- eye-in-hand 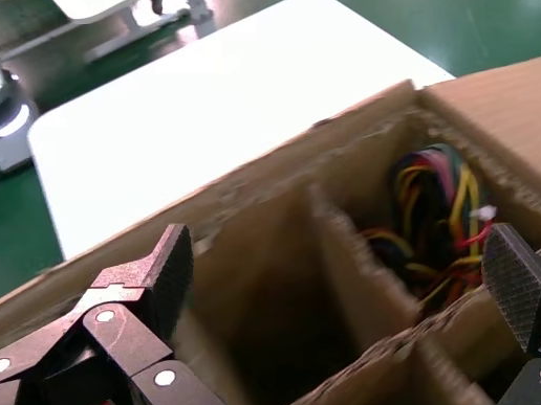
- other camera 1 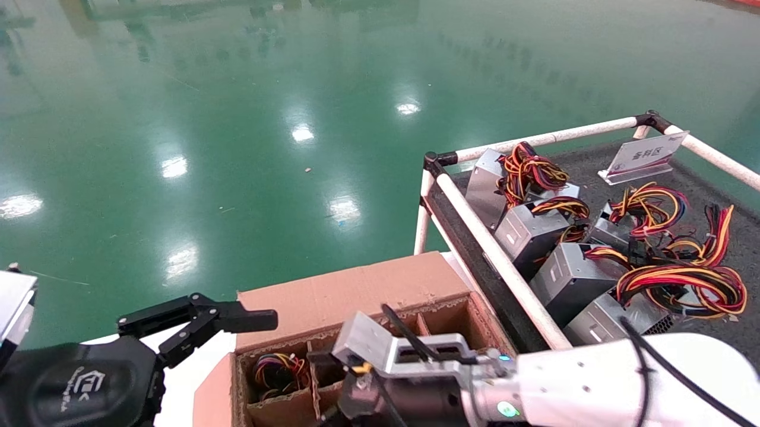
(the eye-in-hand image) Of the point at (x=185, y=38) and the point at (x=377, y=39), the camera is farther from the point at (x=185, y=38).
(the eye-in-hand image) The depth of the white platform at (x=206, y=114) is 0.726 m.
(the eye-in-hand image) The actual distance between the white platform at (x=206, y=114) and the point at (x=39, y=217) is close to 1.132 m.
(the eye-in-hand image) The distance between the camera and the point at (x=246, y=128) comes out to 0.687 m.
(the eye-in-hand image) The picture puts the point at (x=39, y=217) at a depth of 1.610 m.
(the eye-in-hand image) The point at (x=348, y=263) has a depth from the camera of 0.228 m.
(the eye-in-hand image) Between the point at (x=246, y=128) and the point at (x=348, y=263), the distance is 0.485 m.
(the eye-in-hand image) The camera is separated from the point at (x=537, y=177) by 0.200 m.
